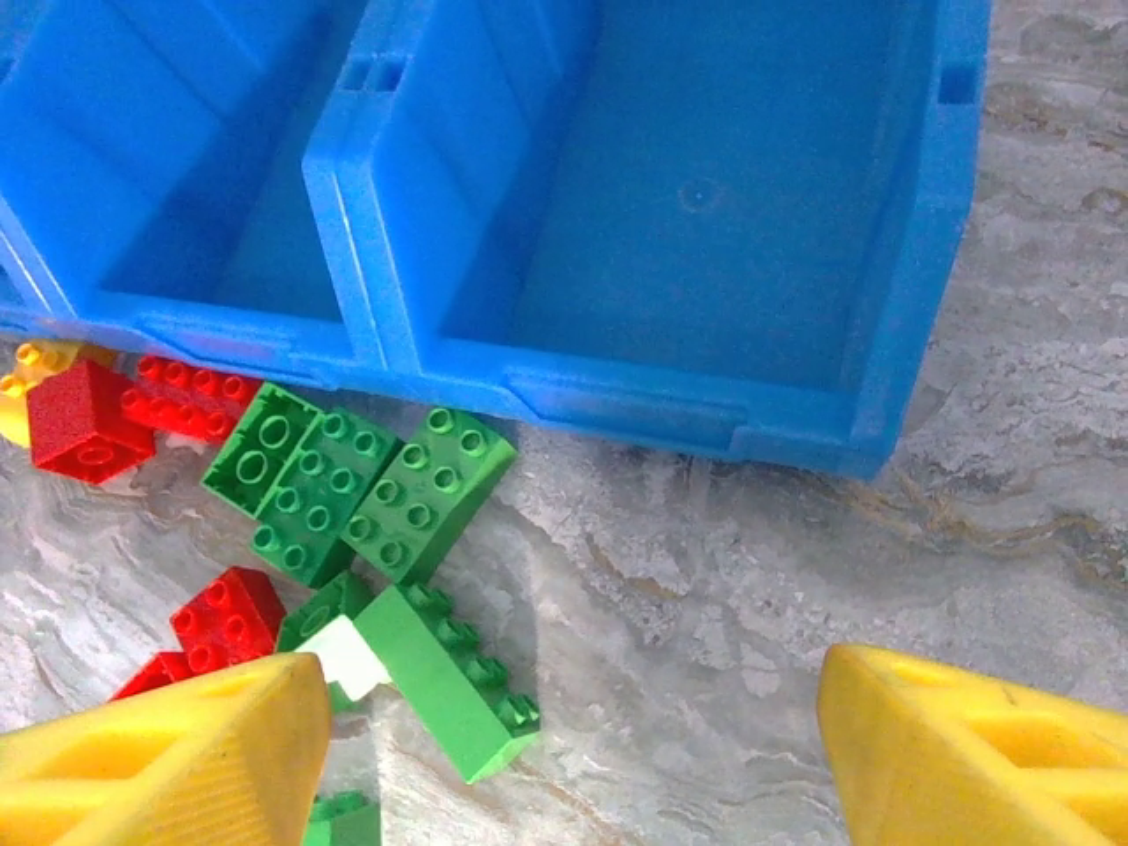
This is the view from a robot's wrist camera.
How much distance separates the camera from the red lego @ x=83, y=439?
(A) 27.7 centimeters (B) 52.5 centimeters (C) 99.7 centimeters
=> A
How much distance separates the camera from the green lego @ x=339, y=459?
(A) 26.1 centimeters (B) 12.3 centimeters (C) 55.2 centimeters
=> A
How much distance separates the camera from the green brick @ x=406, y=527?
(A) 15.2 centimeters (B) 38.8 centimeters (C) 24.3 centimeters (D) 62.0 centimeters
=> C
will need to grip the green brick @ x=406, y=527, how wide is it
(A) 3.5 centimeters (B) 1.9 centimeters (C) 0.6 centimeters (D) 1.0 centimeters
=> A
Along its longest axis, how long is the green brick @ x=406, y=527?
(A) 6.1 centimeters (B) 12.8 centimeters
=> A
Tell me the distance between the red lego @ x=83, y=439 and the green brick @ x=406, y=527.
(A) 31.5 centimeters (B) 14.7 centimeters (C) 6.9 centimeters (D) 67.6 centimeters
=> B
